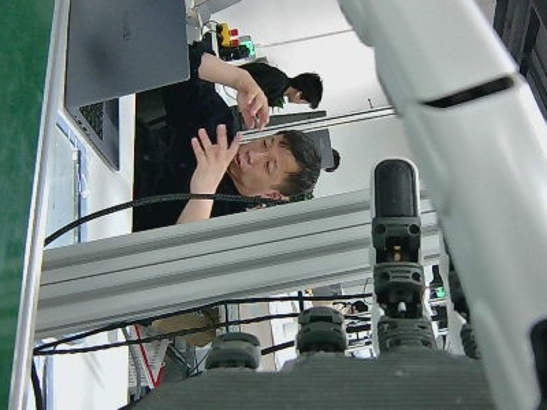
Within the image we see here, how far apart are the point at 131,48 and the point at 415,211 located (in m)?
1.014

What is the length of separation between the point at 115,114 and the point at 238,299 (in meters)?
0.954

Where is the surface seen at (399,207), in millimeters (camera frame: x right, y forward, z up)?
(45, 222, -1)

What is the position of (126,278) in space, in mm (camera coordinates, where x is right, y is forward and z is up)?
(-106, 474, -53)

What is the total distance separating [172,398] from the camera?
0.112m

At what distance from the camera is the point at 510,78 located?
0.100 metres

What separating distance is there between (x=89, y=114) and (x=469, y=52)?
44.67 inches

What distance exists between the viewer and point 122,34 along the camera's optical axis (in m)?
1.171

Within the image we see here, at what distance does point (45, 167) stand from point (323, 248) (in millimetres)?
193

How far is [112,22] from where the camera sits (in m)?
1.191

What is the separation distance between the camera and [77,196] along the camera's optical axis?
3.417ft

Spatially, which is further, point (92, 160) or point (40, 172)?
point (92, 160)

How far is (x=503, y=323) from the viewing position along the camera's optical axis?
8.9 centimetres

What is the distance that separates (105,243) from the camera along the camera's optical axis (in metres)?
0.491

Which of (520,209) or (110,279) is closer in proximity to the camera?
(520,209)

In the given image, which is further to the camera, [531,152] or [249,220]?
[249,220]

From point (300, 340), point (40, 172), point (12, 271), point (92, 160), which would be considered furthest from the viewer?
point (92, 160)

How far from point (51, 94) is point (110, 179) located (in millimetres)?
837

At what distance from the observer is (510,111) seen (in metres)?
0.094

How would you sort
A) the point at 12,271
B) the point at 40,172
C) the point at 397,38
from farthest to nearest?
1. the point at 40,172
2. the point at 12,271
3. the point at 397,38

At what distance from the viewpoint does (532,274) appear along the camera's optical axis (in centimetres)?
8.7

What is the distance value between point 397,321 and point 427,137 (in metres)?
0.108

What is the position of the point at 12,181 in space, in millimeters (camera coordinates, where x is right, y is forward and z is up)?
(-133, 340, 13)
